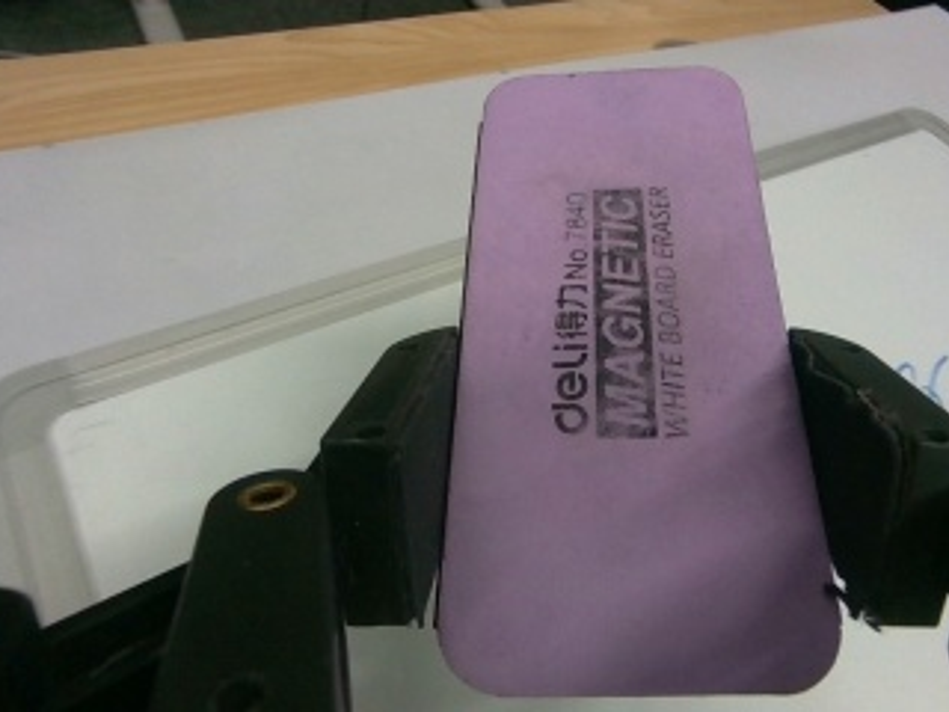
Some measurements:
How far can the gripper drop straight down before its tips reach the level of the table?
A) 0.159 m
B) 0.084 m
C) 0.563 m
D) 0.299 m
B)

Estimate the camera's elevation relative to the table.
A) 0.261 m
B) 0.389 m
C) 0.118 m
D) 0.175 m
D)

